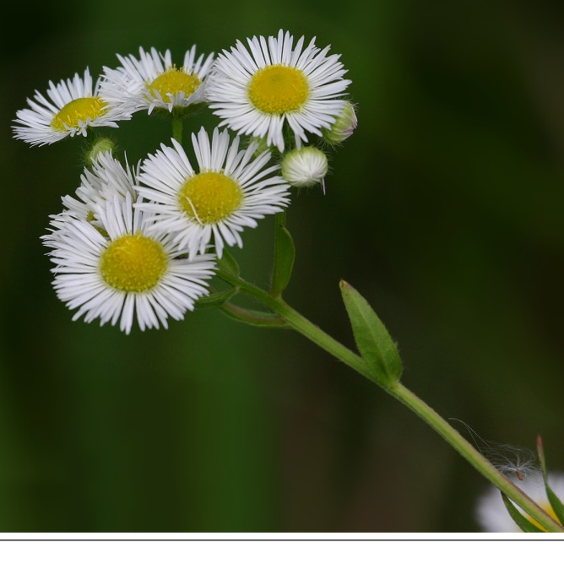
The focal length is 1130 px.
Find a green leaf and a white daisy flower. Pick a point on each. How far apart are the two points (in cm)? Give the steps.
Green leaf: at (371, 336), depth ≈ 11.3 cm
White daisy flower: at (124, 269), depth ≈ 11.2 cm
Offset across the image ≈ 2.6 cm
Depth offset = 11.3 - 11.2 = 0.1 cm
Total distance = √(offset across the image² + depth offset²) = √(2.6² + 0.1²) = 2.6 cm
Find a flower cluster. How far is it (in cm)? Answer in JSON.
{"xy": [175, 185], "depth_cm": 11.5}
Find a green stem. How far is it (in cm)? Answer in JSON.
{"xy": [399, 396], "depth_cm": 11.7}
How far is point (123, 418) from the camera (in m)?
0.161
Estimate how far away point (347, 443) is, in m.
0.170
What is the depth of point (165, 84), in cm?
12.6
